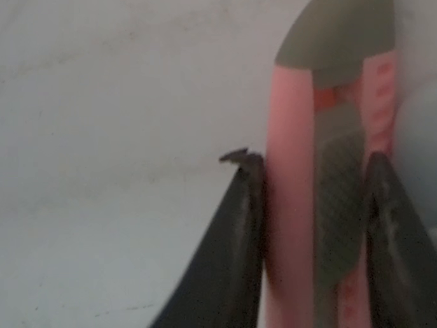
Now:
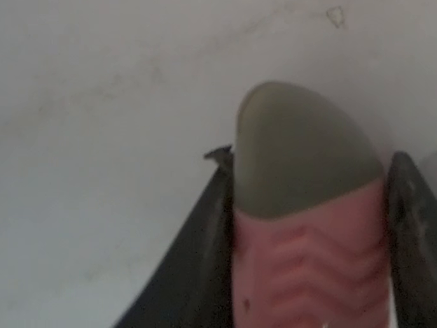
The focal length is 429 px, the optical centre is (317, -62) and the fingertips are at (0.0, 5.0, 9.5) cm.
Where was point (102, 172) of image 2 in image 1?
[173, 90]
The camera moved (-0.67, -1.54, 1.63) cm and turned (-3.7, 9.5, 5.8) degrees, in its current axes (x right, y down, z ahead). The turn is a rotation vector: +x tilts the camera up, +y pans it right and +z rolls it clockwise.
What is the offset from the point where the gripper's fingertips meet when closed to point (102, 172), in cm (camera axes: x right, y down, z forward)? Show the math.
Match in image 1: (173, 90)
Lens distortion: small
With the camera's turn undone = (173, 90) rotated by (3.7, -9.5, -5.8) degrees = (109, 87)
Shift in y = 87 - 172 = -85 px
Pixels from centre = 87 - (-62) = 149 px
Depth = (focal length * move down - pixels from centre * move ahead) / shift = (429 * (-1.54) - 149 * 1.63) / (-85) = (-660.66 - 242.87) / (-85) = -903.53 / (-85) = 10.6 cm
Right of the camera ≈ -5.3 cm
Down from the camera ≈ 5.4 cm
From the fingertips = (right, down, depth) - fingertips = (-5.3, 5.4, 10.6) - (0.0, 5.0, 9.5) = (-5.3, 0.4, 1.1) cm
Between the fingers? no
